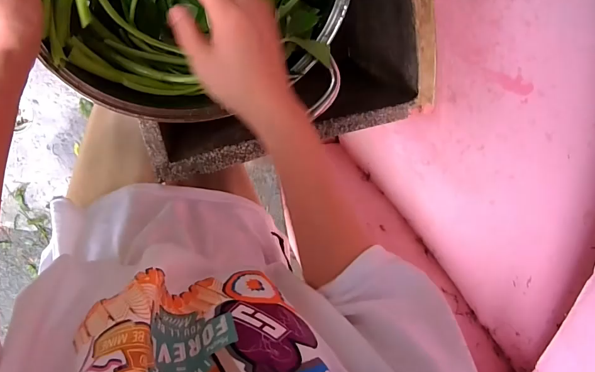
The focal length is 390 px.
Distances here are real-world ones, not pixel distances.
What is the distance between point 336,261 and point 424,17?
0.40m

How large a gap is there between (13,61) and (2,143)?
7.1cm

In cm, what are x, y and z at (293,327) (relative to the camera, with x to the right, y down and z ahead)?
(0.1, 9.7, 25.7)

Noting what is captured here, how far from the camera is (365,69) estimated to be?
2.318ft

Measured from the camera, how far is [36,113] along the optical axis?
1083 millimetres

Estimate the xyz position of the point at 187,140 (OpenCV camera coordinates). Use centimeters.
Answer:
(-16.3, -6.8, 56.1)

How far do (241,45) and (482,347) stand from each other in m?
0.58

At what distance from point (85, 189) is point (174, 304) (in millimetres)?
336

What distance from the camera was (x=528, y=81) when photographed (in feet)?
1.29

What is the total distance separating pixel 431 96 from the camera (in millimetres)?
594

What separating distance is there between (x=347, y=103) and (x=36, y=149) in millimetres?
1113

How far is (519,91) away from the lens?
412 mm

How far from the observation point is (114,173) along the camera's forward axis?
1.797ft

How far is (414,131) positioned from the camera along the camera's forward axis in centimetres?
69.6

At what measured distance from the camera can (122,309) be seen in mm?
209

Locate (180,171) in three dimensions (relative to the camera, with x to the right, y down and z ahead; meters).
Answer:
(-0.161, -0.020, 0.518)

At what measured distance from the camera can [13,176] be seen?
1159 millimetres
